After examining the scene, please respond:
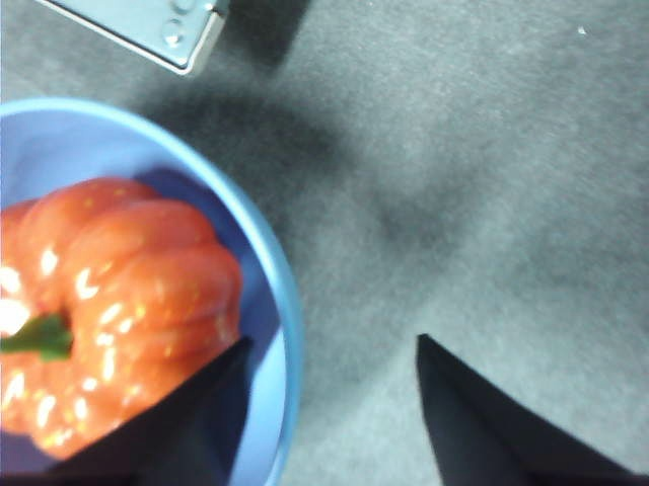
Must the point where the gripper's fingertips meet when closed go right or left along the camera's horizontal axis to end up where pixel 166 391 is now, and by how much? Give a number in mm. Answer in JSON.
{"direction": "left", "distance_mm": 43}

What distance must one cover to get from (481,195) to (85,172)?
0.130m

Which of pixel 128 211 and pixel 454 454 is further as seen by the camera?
pixel 128 211

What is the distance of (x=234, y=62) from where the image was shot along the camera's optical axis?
16.2cm

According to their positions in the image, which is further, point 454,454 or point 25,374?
point 25,374

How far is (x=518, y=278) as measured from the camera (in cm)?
14.9

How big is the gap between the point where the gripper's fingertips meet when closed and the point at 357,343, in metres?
0.041

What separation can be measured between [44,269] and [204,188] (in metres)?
0.052

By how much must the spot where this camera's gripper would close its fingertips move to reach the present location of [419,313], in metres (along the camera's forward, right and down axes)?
(0.034, 0.029, -0.005)

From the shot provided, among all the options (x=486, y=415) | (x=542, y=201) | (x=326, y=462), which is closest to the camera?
(x=486, y=415)

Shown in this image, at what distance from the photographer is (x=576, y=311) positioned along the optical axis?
14.7 cm

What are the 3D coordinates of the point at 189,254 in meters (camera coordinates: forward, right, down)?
(0.126, -0.039, 0.004)

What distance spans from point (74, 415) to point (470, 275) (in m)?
0.121

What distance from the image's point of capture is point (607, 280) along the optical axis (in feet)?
0.472

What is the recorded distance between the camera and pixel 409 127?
5.98 inches

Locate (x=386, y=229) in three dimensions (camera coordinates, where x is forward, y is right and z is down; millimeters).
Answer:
(157, 19, -4)

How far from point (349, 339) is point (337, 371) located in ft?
0.042

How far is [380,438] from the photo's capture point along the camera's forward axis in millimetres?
165

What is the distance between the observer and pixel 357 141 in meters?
0.156

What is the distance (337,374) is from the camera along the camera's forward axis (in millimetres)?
166

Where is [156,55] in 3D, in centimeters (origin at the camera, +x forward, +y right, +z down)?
(13.0, -5.0, -5.3)

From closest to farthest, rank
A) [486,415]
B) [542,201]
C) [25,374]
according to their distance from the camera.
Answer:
[486,415], [25,374], [542,201]

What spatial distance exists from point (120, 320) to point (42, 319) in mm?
21

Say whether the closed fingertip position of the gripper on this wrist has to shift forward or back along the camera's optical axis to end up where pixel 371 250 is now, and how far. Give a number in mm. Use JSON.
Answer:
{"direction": "forward", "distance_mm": 35}

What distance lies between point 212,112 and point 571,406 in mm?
158

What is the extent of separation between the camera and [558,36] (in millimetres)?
140

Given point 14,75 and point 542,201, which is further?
point 14,75
